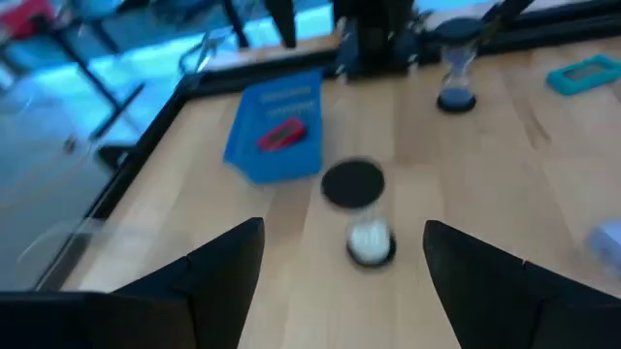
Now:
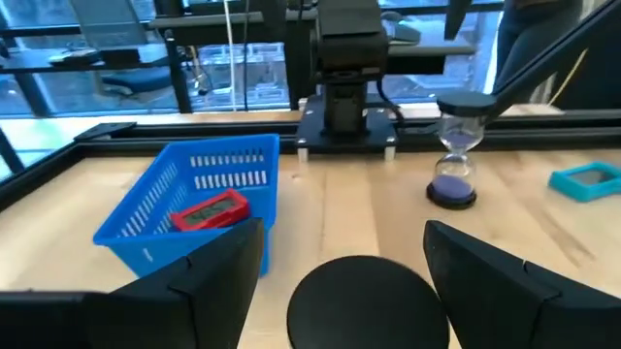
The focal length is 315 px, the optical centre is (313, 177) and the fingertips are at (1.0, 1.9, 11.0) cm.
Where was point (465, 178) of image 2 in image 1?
[466, 88]
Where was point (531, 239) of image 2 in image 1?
[508, 132]
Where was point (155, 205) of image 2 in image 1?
[248, 134]
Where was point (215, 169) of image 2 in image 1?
[280, 103]
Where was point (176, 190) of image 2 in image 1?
[257, 122]
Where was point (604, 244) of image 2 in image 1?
[565, 131]
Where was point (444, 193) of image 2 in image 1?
[450, 102]
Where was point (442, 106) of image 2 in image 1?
[440, 37]
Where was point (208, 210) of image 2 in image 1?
[280, 134]
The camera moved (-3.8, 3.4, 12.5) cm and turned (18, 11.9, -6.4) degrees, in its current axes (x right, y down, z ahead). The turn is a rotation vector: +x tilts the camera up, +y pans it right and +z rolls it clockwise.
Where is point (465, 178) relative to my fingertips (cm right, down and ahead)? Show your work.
Match in image 1: (466, 88)
Lens distortion: small
With the camera's turn undone = (466, 88) rotated by (-18, -11.9, 6.4) degrees = (391, 204)
Shift in x = 391 - 465 = -74 px
Pixels from centre = 391 - 313 = 78 px
Depth = (focal length · move right - pixels from centre · move ahead) / shift = (315 · (-3.8) - 78 · 12.5) / (-74) = (-1197 - 975) / (-74) = -2172 / (-74) = 29.4 cm
Right of the camera = (x - centre x) · depth / focal length = (465 - 313) · 29.4 / 315 = 14.2 cm
Down from the camera = (y - centre y) · depth / focal length = (178 - 177) · 29.4 / 315 = 0.1 cm
Offset = (right, down, depth) - fingertips = (14.2, 0.1, 29.4) - (1.0, 1.9, 11.0) = (13.2, -1.8, 18.4) cm
Would the fingertips close on that exact spot? no
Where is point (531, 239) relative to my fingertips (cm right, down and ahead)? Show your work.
Match in image 1: (508, 132)
Lens distortion: small
With the camera's turn undone = (508, 132) rotated by (-18, -11.9, 6.4) degrees = (427, 248)
Shift in x = 427 - 531 = -104 px
Pixels from centre = 427 - 313 = 114 px
Depth = (focal length · move right - pixels from centre · move ahead) / shift = (315 · (-3.8) - 114 · 12.5) / (-104) = (-1197 - 1425) / (-104) = -2622 / (-104) = 25.2 cm
Right of the camera ≈ 17.7 cm
Down from the camera ≈ 5.0 cm
Offset = (right, down, depth) - fingertips = (17.7, 5.0, 25.2) - (1.0, 1.9, 11.0) = (16.7, 3.1, 14.2) cm
Would the fingertips close on that exact spot? no
